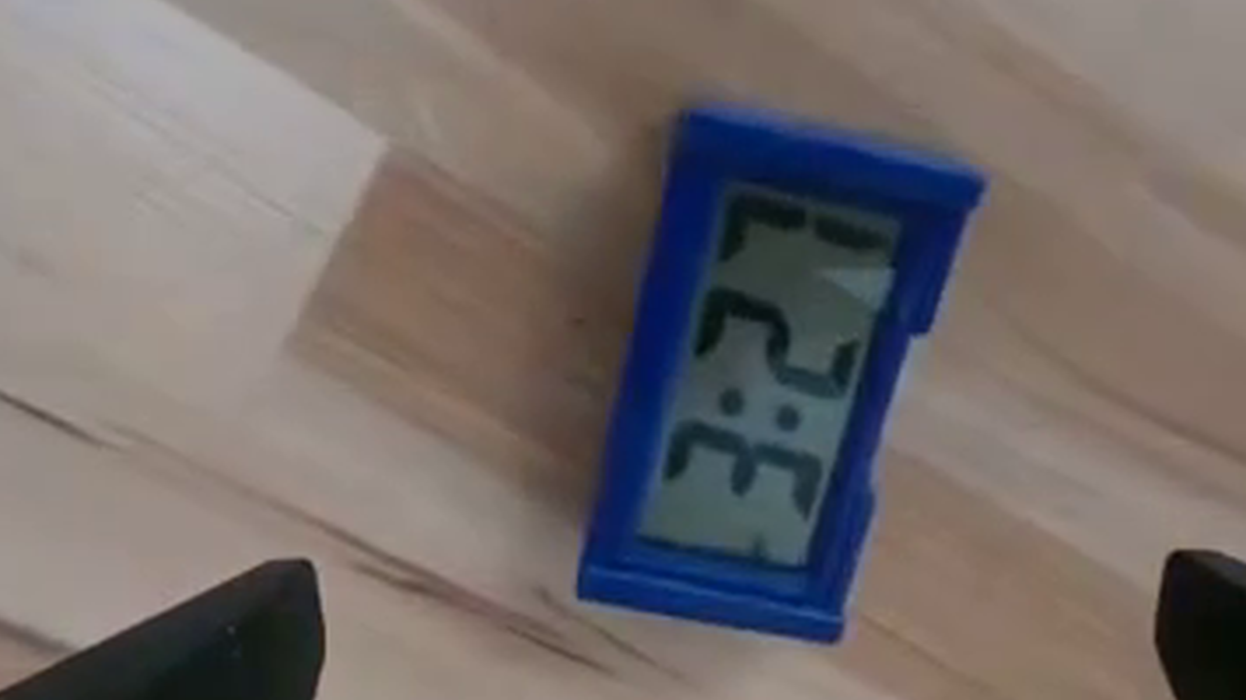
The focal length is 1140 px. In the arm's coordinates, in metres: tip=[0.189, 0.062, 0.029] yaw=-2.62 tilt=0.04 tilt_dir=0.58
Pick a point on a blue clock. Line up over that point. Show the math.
Blue clock: pixel (778, 411)
Spot straight below the gripper: (752, 429)
Offset right in the image ≈ 0.002 m
Offset up in the image ≈ 0.002 m
Image right, in the arm's axes = (cos(yaw), sin(yaw)) = (cos(-2.62), sin(-2.62)) = (-0.867, -0.498)
Image up, in the arm's axes = (-sin(yaw), cos(yaw)) = (0.498, -0.867)
Move = offset right * image right + offset up * image up = 0.002 * (-0.867, -0.498) + 0.002 * (0.498, -0.867) = (-0.001, -0.003) m
Target = tip + move = (0.189, 0.062) + (-0.001, -0.003) = (0.188, 0.059) m
Distance to move = sqrt((-0.001)^2 + (-0.003)^2) = 0.003 m
Lined up already (within 0.02 m)? 0.003 < 0.02, so yes
